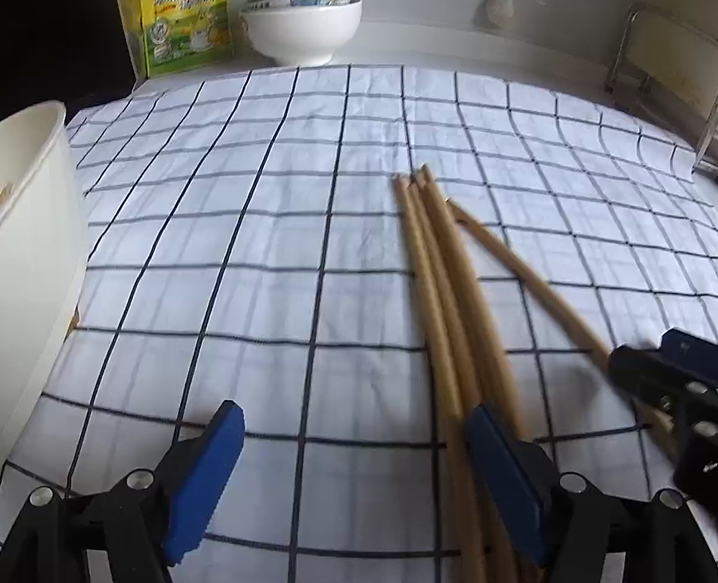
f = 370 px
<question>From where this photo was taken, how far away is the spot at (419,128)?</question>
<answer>255 millimeters</answer>
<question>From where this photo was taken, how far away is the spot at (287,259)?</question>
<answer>172 millimeters</answer>
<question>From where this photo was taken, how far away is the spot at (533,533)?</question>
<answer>61 millimeters</answer>
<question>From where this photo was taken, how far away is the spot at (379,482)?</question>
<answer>111 millimeters</answer>
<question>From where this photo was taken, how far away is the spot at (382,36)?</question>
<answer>399 millimeters</answer>
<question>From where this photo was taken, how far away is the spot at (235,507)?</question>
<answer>103 millimeters</answer>
